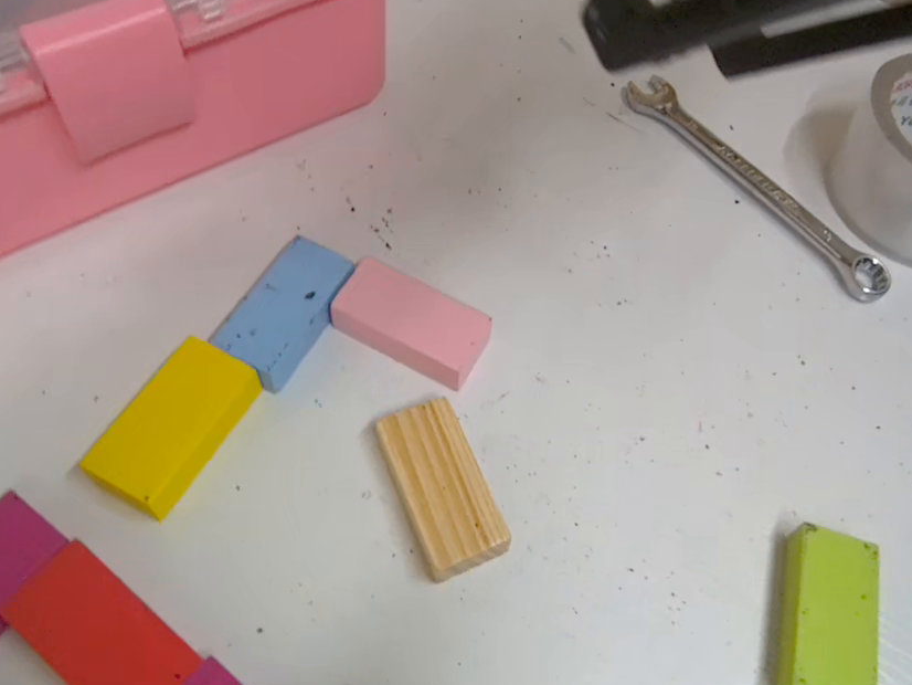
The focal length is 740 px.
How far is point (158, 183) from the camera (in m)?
0.32
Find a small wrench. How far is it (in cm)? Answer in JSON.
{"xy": [861, 271], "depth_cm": 34.7}
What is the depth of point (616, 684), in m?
0.25
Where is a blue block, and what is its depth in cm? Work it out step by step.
Position in the image: (273, 326)
Edges: (247, 362), (332, 252)
Span in the image = √((332 − 247)² + (362 − 252)²) = 139 px
Physical span ≈ 5.6 cm
Distance from the camera = focal length × physical span / span in the image = 740 × 5.6 / 139 = 29.8 cm
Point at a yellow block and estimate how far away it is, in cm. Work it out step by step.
Position in the image: (148, 460)
Edges: (137, 396), (213, 454)
Span in the image = √((213 − 137)² + (454 − 396)²) = 96 px
Physical span ≈ 3.4 cm
Distance from the camera = focal length × physical span / span in the image = 740 × 3.4 / 96 = 26.2 cm
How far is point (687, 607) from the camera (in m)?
0.27
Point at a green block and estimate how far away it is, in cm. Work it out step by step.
Position in the image: (825, 681)
Edges: (781, 619), (877, 629)
Span in the image = √((877 − 781)² + (629 − 619)²) = 97 px
Physical span ≈ 3.3 cm
Distance from the camera = focal length × physical span / span in the image = 740 × 3.3 / 97 = 25.2 cm
